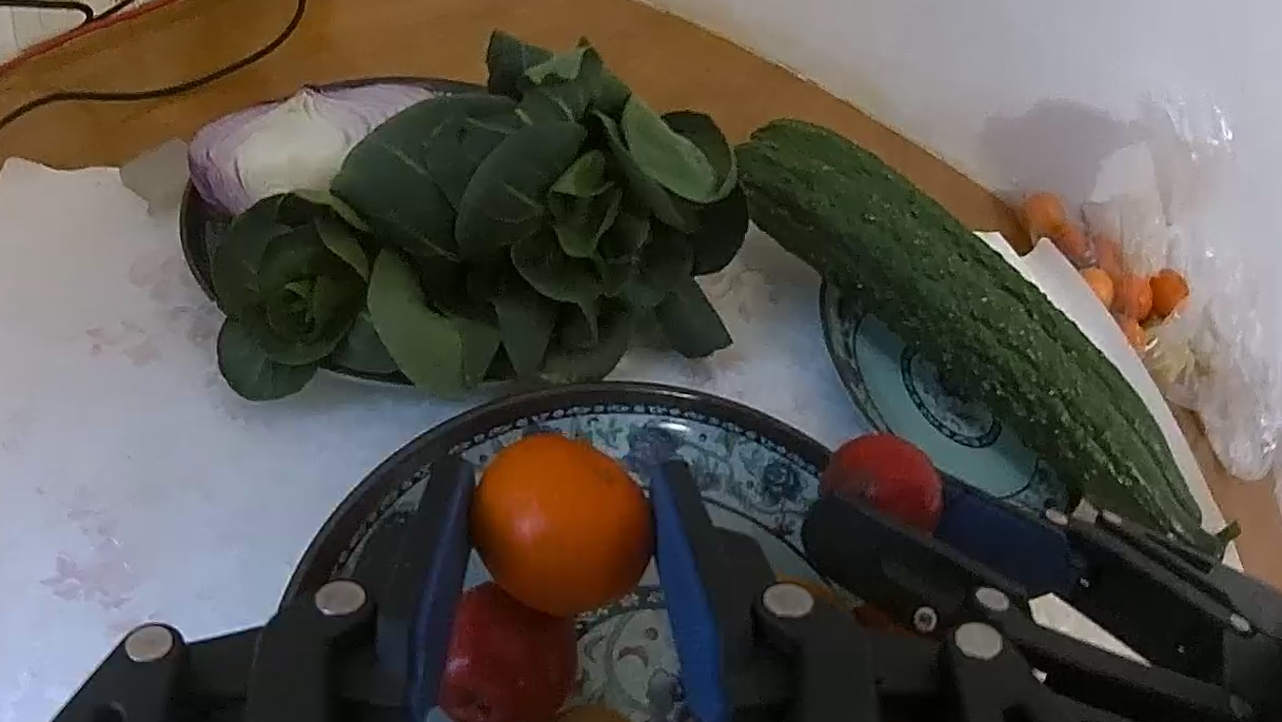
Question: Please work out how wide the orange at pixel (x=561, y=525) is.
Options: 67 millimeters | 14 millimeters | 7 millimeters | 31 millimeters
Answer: 31 millimeters

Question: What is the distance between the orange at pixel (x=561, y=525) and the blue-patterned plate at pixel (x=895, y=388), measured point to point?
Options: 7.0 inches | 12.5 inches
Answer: 7.0 inches

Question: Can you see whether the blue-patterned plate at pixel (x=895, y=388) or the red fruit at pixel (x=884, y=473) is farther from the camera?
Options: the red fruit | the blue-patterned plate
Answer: the blue-patterned plate

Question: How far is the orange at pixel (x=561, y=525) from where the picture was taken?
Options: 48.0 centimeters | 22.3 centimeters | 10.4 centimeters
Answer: 10.4 centimeters

